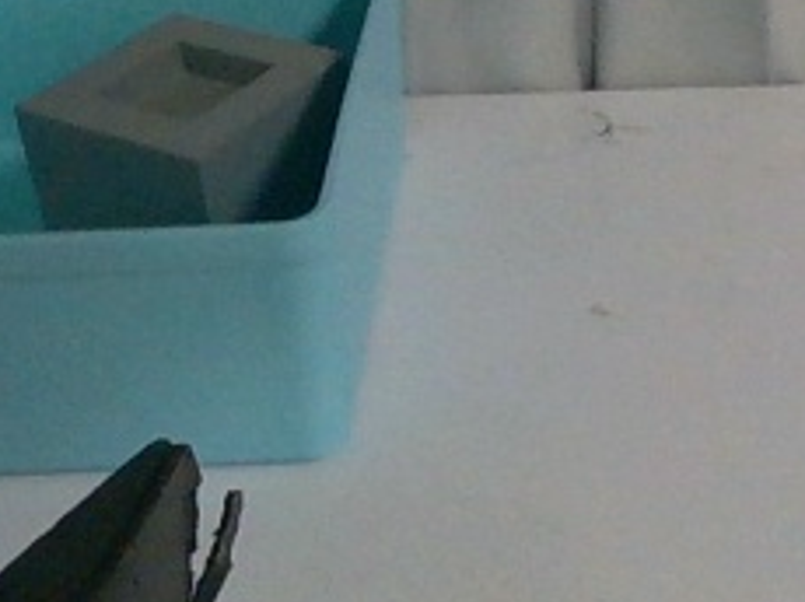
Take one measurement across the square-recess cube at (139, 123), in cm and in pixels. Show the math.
Real size: about 11.0 cm
Edges: (19, 128), (319, 116)
Size in the image = sqrt((319 - 19)^2 + (128 - 116)^2) = 300 px
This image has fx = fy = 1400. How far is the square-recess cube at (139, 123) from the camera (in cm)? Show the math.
Depth = focal length * real size / size in the image = 1400 * 11.0 / 300 = 51.3 cm
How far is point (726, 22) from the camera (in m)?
0.673
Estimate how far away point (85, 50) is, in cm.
63.6
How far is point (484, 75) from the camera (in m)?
0.691
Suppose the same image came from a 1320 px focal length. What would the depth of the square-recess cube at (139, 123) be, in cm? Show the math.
Depth = focal length * real size / size in the image = 1320 * 11.0 / 300 = 48.4 cm
